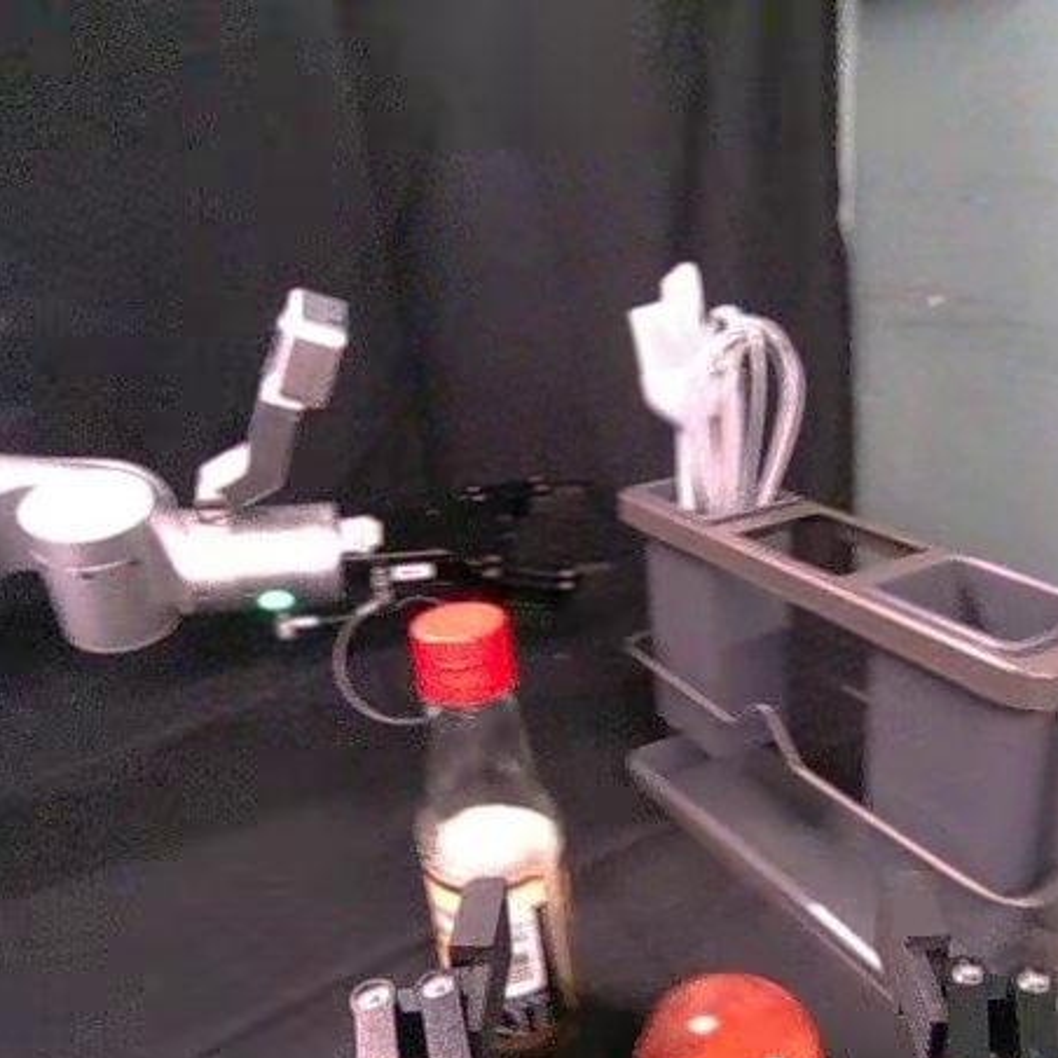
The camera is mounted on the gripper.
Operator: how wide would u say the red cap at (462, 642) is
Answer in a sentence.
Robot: The physical width of the red cap at (462, 642) comes out to 29 mm.
